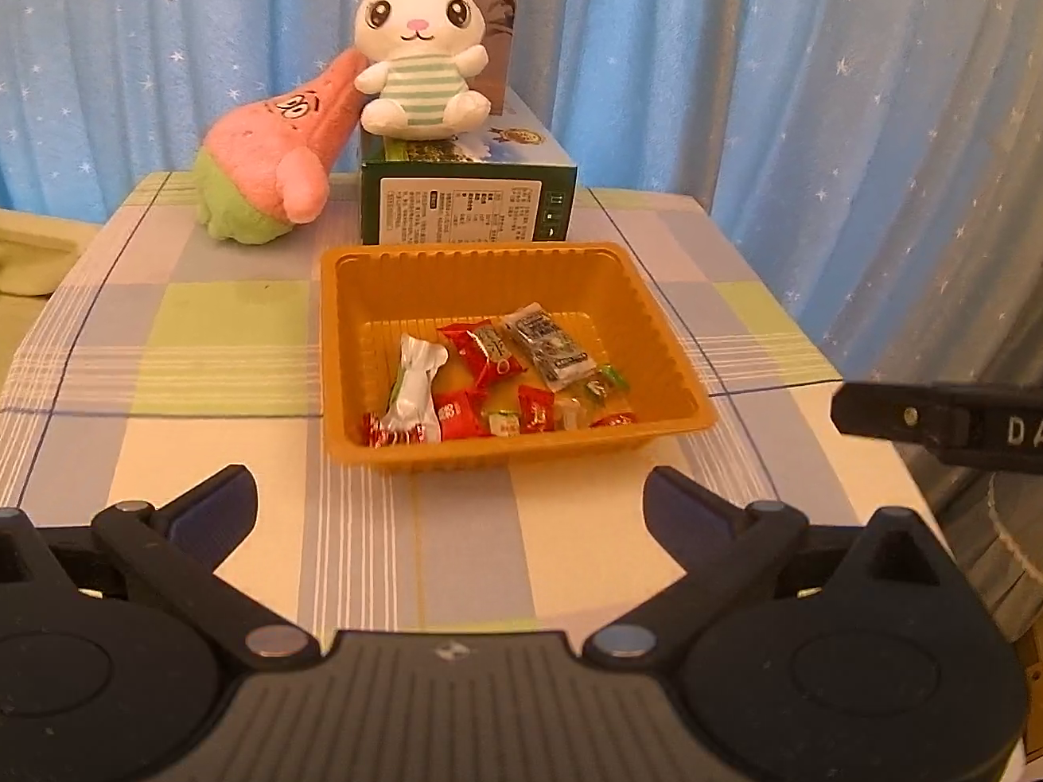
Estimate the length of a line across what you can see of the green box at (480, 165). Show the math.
Real size ≈ 20.1 cm
Endpoints: (361, 167), (575, 165)
Size in pixels = √((575 - 361)² + (167 - 165)²) = 214 px
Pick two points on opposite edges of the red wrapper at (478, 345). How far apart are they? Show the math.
Real size ≈ 5.6 cm
Endpoints: (464, 323), (501, 379)
Size in pixels = √((501 - 464)² + (379 - 323)²) = 67 px
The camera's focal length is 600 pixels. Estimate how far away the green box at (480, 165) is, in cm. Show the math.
Depth = focal length × real size / size in pixels = 600 × 20.1 / 214 = 56.4 cm
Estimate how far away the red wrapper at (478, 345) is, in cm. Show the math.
Depth = focal length × real size / size in pixels = 600 × 5.6 / 67 = 50.1 cm
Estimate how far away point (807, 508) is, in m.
0.405
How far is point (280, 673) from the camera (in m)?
0.054
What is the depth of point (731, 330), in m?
0.576
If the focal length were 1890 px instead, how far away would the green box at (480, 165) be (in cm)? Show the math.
Depth = focal length × real size / size in pixels = 1890 × 20.1 / 214 = 177.5 cm
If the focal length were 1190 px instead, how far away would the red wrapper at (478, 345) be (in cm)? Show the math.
Depth = focal length × real size / size in pixels = 1190 × 5.6 / 67 = 99.5 cm
